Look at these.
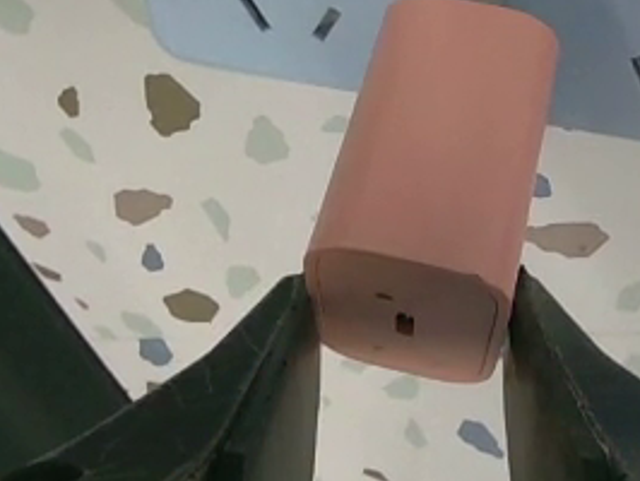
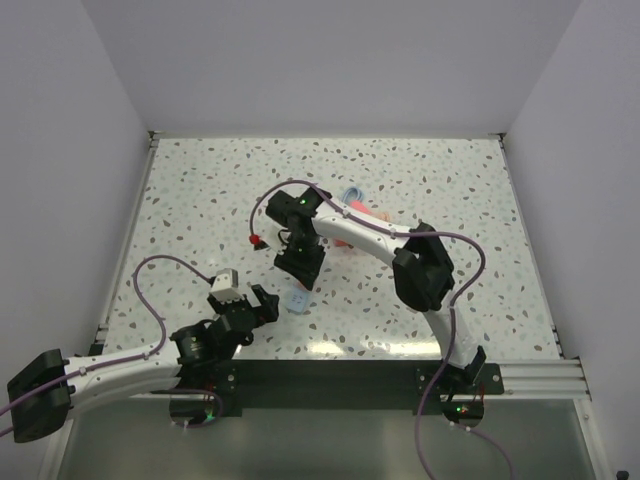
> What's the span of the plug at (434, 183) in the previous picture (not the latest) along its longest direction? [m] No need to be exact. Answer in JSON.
{"estimate_m": 0.05}
